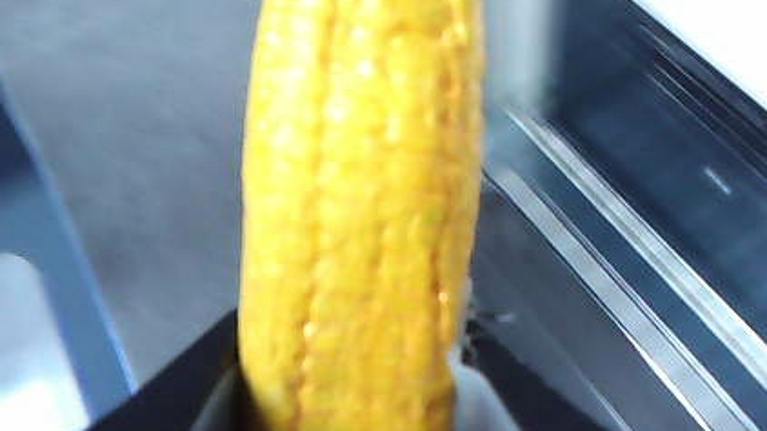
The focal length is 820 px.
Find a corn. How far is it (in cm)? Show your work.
Pixel: (360, 177)
Edges: (244, 221), (473, 234)
Size in pixels = √((473 - 244)² + (234 - 221)²) = 229 px
Actual size ≈ 3.0 cm
Distance = focal length × actual size / size in pixels = 820 × 3.0 / 229 = 10.7 cm
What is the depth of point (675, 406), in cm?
42.1
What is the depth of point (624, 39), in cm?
43.1
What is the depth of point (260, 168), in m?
0.104
